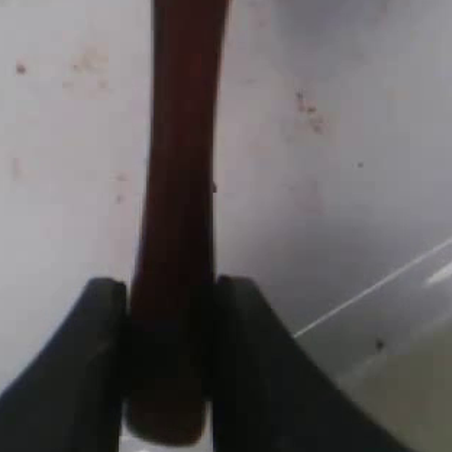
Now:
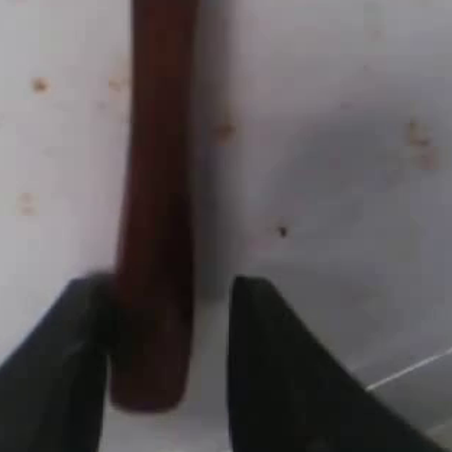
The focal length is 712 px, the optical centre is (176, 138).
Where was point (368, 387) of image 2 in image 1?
[299, 329]
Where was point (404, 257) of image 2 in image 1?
[312, 207]
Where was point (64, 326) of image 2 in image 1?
on the gripper
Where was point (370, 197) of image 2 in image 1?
[277, 156]
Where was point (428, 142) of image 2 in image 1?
[315, 109]
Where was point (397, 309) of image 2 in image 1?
[313, 255]
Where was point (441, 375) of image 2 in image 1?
[358, 316]
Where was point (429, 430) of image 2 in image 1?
[357, 372]
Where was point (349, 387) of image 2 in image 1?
on the gripper
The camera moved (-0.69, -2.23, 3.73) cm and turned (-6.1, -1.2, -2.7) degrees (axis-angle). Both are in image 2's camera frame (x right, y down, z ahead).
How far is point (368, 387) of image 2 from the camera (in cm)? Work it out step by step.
Same point in image 1: (299, 329)
Lens distortion: small
Corrected for the turn = (299, 329) rotated by (6.1, 1.2, 2.7) degrees = (304, 256)
Shift in y = 256 - 387 = -131 px
Pixels from centre = 256 - 138 = 118 px
Depth = (focal length × move down - pixels from centre × move ahead) / shift = (712 × (-2.23) - 118 × 3.73) / (-131) = (-1587.76 - 440.14) / (-131) = -2027.9 / (-131) = 15.5 cm
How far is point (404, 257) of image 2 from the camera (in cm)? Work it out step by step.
Same point in image 1: (312, 207)
Lens distortion: small
Corrected for the turn = (312, 207) rotated by (6.1, 1.2, 2.7) degrees = (325, 138)
Shift in y = 138 - 257 = -119 px
Pixels from centre = 138 - 138 = 0 px
Depth = (focal length × move down - pixels from centre × move ahead) / shift = (712 × (-2.23) - 0 × 3.73) / (-119) = (-1587.76 - 0) / (-119) = -1587.76 / (-119) = 13.3 cm
